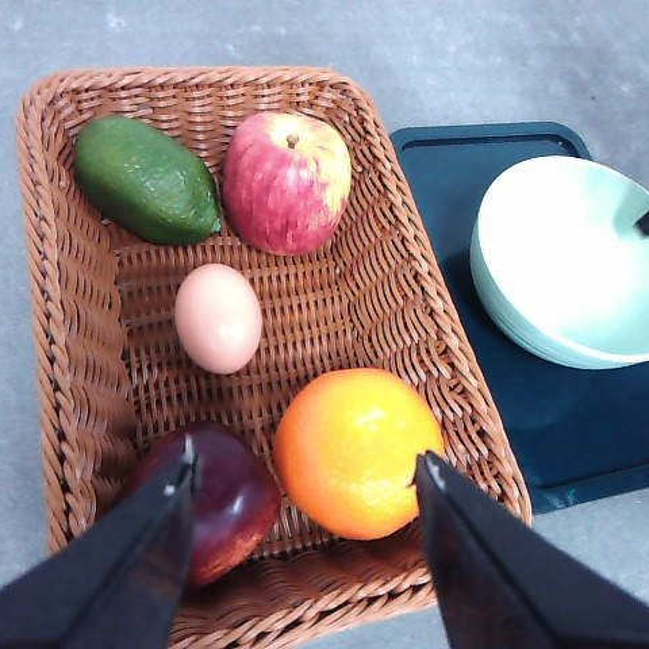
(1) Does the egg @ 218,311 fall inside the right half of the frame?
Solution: no
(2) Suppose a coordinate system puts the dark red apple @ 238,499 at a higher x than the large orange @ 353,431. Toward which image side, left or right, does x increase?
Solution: left
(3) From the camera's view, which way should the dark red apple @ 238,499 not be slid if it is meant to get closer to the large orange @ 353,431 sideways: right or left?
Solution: left
